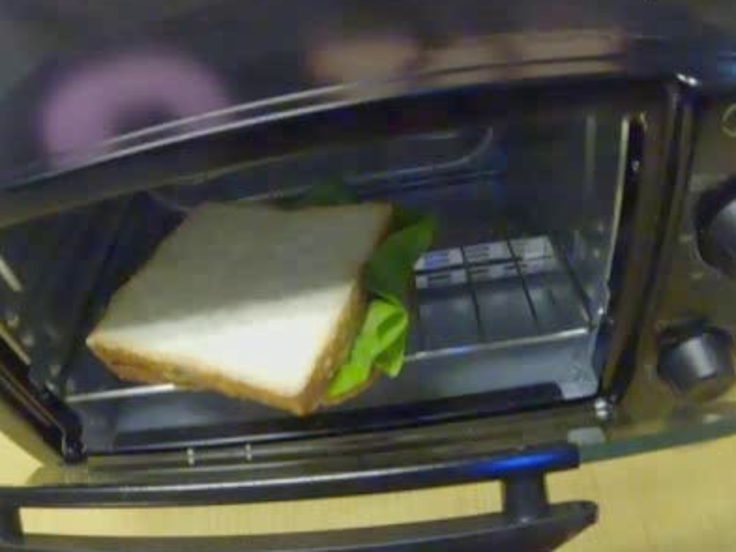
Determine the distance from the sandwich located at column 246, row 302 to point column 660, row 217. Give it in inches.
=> Roughly 6.0 inches.
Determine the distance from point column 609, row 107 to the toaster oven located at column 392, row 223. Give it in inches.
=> Roughly 4.7 inches.
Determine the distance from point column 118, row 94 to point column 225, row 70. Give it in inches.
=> Roughly 1.8 inches.
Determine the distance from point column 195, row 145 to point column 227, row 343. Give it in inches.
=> Roughly 3.4 inches.
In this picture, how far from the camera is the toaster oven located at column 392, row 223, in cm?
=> Roughly 26.1 centimeters.
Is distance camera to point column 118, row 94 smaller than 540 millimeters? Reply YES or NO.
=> YES.
